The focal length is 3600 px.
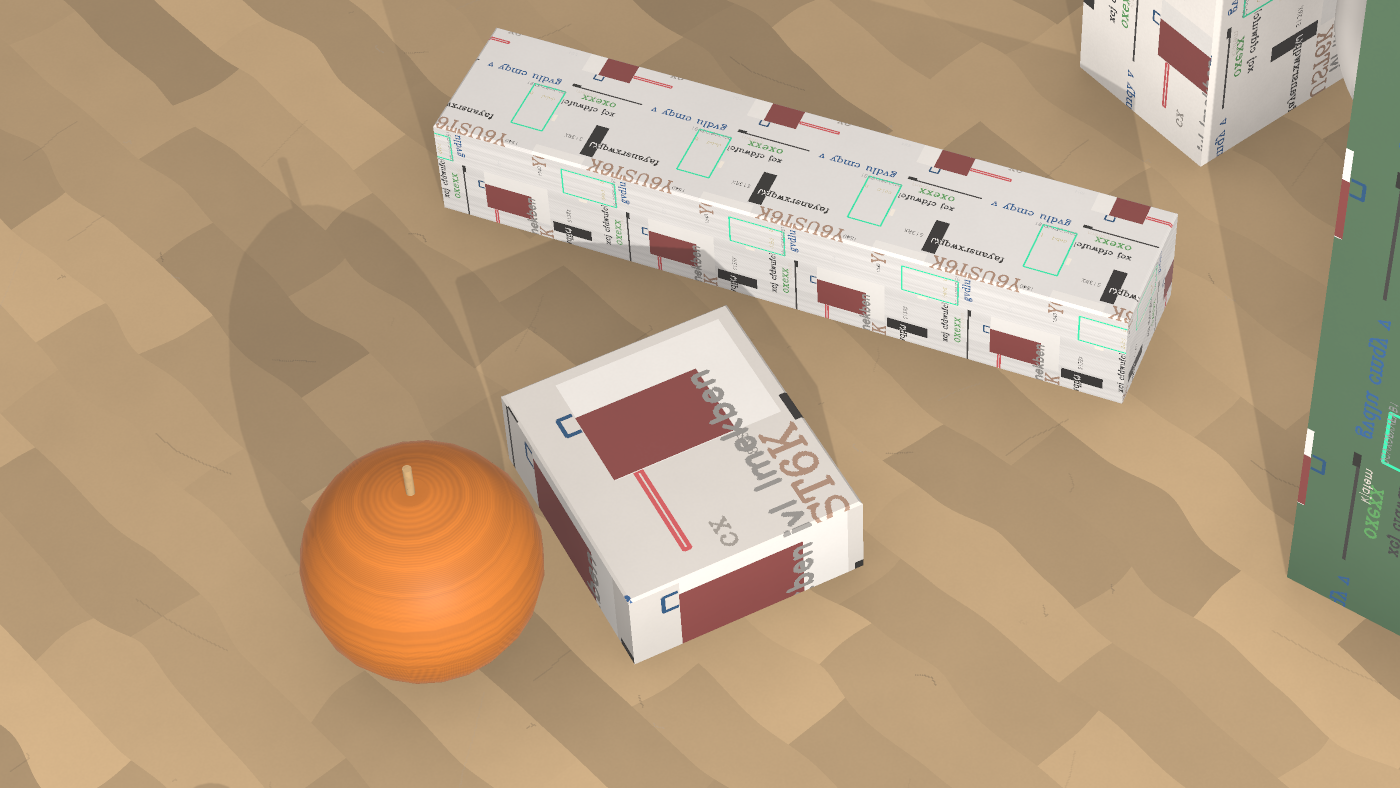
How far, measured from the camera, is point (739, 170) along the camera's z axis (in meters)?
1.067

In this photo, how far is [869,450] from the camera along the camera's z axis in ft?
3.429

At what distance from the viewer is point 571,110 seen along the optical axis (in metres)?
1.086

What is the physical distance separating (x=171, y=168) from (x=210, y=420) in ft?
0.344

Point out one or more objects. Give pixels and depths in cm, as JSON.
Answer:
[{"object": "box", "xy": [809, 212], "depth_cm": 105.5}]

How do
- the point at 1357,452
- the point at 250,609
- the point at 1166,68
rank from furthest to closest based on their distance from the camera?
1. the point at 1166,68
2. the point at 250,609
3. the point at 1357,452

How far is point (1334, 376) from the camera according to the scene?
936 millimetres

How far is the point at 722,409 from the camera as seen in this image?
3.343ft

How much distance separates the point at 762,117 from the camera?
42.54 inches

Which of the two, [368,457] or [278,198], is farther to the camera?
[278,198]

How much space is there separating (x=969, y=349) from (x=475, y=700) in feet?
0.604

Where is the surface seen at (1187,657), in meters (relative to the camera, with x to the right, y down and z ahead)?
(0.135, 0.073, 0.994)

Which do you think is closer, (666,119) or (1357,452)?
(1357,452)

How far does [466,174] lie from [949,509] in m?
0.186

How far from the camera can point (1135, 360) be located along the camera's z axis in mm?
1052

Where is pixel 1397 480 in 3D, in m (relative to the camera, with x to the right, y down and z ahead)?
(0.184, 0.023, 0.949)

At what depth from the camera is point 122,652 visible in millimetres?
1010

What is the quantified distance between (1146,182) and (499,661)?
260mm
